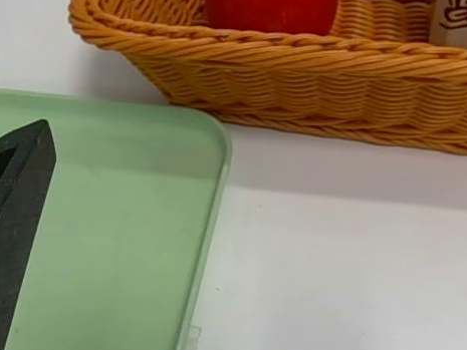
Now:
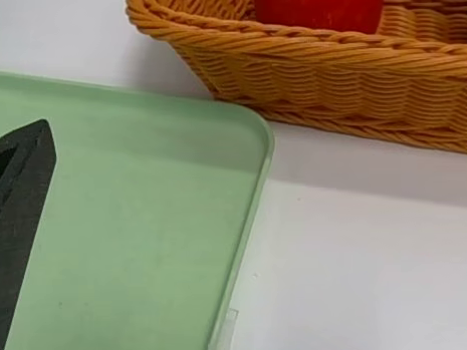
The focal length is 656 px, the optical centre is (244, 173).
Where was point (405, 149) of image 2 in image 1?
[367, 147]
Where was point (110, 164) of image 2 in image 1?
[64, 177]
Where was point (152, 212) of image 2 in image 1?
[108, 226]
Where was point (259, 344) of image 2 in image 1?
out of view
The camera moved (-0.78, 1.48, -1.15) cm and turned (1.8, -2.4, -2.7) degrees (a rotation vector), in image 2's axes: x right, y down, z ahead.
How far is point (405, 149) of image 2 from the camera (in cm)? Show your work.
In image 1: (367, 147)
Lens distortion: small
With the camera's turn undone = (367, 147) rotated by (-1.8, 2.4, 2.7) degrees = (396, 174)
Disparity in y = 174 - 149 = 25 px
Pixels from centre = 174 - 173 = 1 px
Depth = (focal length · move down - pixels from centre · move ahead) / disparity = (656 · 1.48 - 1 · (-1.15)) / 25 = (970.88 - (-1.15)) / 25 = 972.03 / 25 = 38.9 cm
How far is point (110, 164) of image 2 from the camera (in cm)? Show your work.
In image 1: (64, 177)
Lens distortion: small
With the camera's turn undone = (64, 177) rotated by (-1.8, 2.4, 2.7) degrees = (93, 190)
Disparity in y = 190 - 164 = 26 px
Pixels from centre = 190 - 173 = 17 px
Depth = (focal length · move down - pixels from centre · move ahead) / disparity = (656 · 1.48 - 17 · (-1.15)) / 26 = (970.88 - (-19.55)) / 26 = 990.43 / 26 = 38.1 cm
